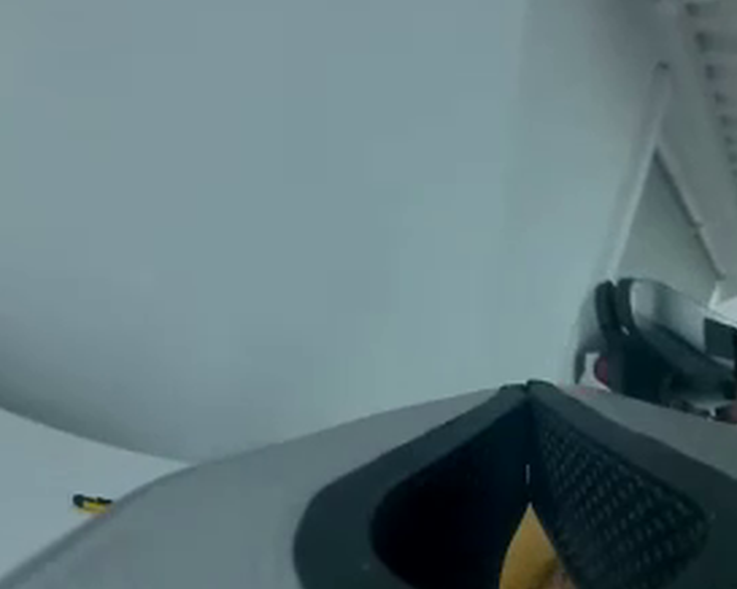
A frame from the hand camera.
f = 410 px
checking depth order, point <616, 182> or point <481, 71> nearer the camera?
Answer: Point <481, 71>
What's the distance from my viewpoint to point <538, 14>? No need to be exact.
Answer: 93 cm
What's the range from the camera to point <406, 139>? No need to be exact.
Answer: 88 cm
